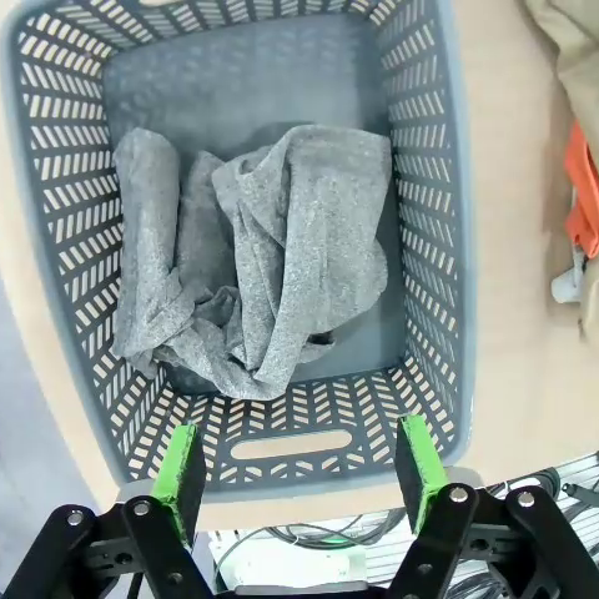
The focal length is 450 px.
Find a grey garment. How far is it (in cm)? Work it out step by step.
Location: (237, 321)
Edges: (123, 261), (385, 262)
Span in the image = √((385 − 123)² + (262 − 261)²) = 262 px
True span ≈ 17.6 cm
Depth = focal length × true span / span in the image = 450 × 17.6 / 262 = 30.2 cm
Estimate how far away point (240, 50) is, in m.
0.283
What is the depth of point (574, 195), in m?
0.309
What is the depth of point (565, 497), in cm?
62.9
